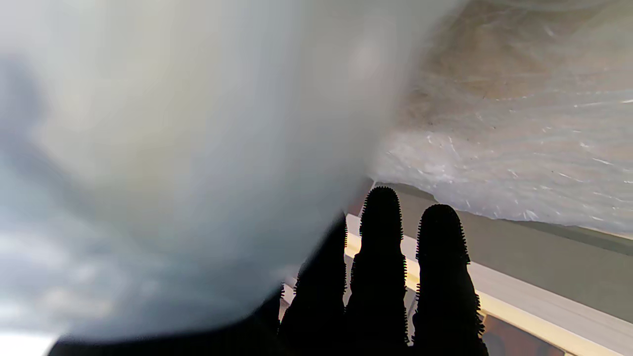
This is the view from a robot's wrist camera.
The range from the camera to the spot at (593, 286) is 28.3 cm.
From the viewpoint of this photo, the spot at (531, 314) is 30.1 cm away.
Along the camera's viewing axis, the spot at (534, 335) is 29.3 cm out.
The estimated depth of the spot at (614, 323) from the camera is 26.3 cm.
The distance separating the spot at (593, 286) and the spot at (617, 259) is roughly 3.8 cm.
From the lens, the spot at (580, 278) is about 29.0 cm away.
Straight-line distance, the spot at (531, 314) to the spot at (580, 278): 6.4 cm.
